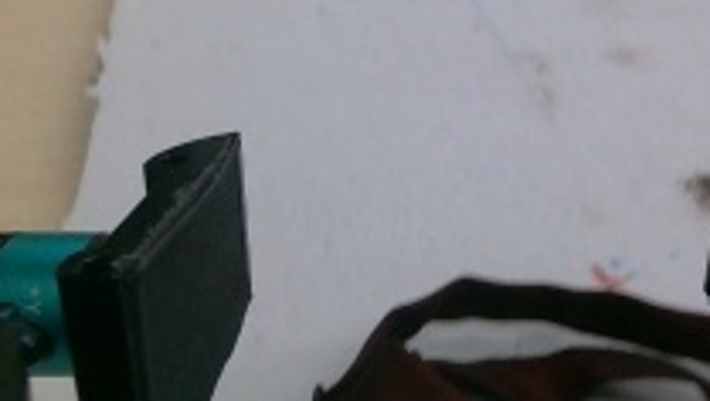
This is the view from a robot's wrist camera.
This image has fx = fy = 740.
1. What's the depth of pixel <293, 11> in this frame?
11.1 inches.
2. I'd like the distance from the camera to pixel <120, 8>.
11.1 inches.
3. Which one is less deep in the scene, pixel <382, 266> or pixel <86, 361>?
Pixel <86, 361>.
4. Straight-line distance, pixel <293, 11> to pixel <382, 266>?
5.2 inches.
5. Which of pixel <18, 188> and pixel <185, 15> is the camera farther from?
Pixel <185, 15>.
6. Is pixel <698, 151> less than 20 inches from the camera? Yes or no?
Yes.
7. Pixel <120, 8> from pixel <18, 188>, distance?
3.5 inches.
